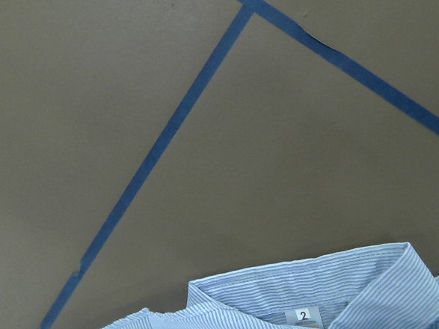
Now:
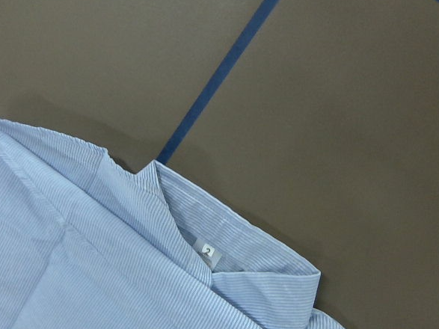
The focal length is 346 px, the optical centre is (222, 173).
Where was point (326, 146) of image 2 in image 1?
[264, 223]
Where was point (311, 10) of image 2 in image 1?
[243, 89]
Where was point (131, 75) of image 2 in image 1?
[67, 150]
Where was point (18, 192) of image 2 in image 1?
out of view
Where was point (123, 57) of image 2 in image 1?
[58, 131]
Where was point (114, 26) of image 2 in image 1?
[47, 100]
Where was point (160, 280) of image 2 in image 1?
out of view
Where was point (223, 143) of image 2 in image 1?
[163, 219]
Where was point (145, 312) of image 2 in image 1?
out of view
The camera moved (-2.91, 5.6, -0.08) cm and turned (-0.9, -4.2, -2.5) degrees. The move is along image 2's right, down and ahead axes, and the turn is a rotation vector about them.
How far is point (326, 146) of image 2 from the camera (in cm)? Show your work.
Match in image 1: (264, 223)
Lens distortion: small
Without the rotation = (264, 223) rotated by (0.9, 4.2, 2.5) degrees = (288, 220)
Parallax in y = 220 − 146 = 74 px
Pixels from centre = 220 − 173 = 47 px
Depth = (focal length × move down − pixels from centre × move ahead) / parallax = (346 × 5.6 − 47 × (-0.08)) / 74 = (1937.6 − (-3.76)) / 74 = 1941.36 / 74 = 26.2 cm
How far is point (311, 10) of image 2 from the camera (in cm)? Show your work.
Match in image 1: (243, 89)
Lens distortion: small
Without the rotation = (243, 89) rotated by (0.9, 4.2, 2.5) degrees = (273, 84)
Parallax in y = 84 − 10 = 74 px
Pixels from centre = 84 − 173 = -89 px
Depth = (focal length × move down − pixels from centre × move ahead) / parallax = (346 × 5.6 − (-89) × (-0.08)) / 74 = (1937.6 − 7.12) / 74 = 1930.48 / 74 = 26.1 cm
